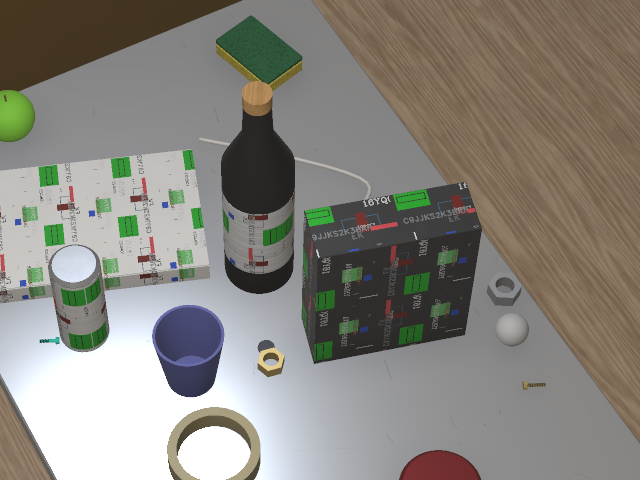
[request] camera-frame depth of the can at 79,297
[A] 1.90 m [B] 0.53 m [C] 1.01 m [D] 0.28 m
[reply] A
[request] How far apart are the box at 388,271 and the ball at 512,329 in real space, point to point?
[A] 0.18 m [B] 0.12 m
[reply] A
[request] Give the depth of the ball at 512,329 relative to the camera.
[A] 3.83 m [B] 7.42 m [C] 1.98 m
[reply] C
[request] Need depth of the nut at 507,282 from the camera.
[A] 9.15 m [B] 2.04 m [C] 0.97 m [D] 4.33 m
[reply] B
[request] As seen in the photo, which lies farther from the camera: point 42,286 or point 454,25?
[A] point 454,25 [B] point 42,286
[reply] A
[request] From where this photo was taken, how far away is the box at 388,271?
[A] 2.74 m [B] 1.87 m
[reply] B
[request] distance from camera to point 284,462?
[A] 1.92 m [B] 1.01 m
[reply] A
